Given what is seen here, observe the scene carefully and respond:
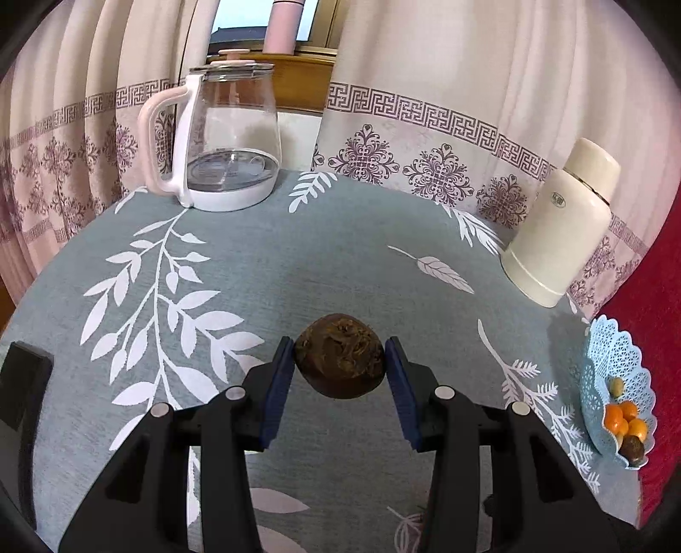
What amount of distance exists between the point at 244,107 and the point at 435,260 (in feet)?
0.99

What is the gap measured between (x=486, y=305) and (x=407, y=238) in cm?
13.2

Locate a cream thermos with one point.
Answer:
(562, 226)

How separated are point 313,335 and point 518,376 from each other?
21.3cm

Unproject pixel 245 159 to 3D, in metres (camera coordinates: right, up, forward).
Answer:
(-0.120, 0.154, 0.299)

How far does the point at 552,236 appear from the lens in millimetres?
260

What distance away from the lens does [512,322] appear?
251 millimetres

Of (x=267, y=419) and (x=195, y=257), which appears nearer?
(x=267, y=419)

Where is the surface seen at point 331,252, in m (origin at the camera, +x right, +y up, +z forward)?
(-0.007, 0.028, 0.276)

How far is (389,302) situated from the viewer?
0.782 ft

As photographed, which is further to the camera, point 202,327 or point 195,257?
point 195,257

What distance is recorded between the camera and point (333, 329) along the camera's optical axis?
0.11 meters

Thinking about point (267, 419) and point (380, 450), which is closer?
point (267, 419)

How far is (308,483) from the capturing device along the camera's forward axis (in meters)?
0.12

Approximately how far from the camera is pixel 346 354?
0.351 ft

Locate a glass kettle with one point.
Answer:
(230, 141)

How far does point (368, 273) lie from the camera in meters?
0.26

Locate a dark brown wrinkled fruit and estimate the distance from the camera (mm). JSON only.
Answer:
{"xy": [339, 355], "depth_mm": 106}

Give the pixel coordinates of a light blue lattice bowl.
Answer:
(596,362)

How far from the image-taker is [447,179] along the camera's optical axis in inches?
18.12

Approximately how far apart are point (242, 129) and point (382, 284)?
250 millimetres
